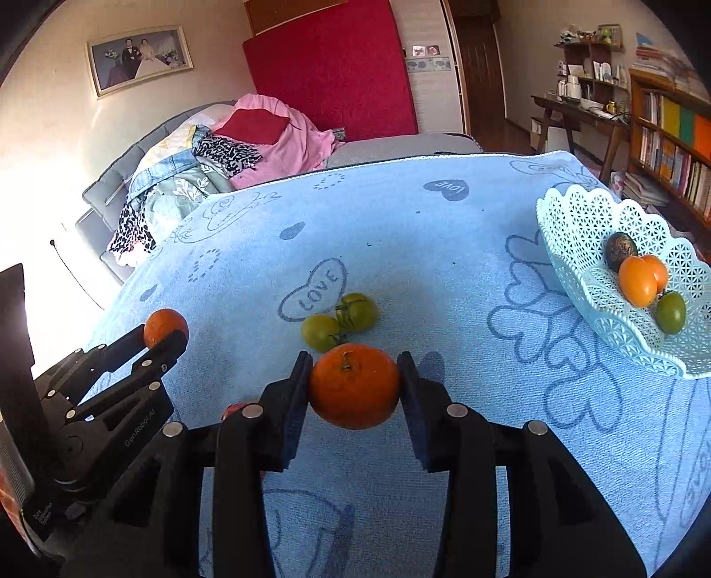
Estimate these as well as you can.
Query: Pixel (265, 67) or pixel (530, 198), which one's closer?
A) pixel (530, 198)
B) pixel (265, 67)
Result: A) pixel (530, 198)
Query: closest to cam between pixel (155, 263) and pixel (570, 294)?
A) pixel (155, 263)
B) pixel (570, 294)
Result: B) pixel (570, 294)
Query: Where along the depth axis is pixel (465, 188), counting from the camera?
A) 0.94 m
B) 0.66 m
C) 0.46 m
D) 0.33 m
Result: D) 0.33 m
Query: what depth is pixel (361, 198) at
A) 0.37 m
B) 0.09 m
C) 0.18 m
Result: A) 0.37 m
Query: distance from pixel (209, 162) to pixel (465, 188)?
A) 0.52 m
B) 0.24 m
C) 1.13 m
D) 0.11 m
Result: C) 1.13 m
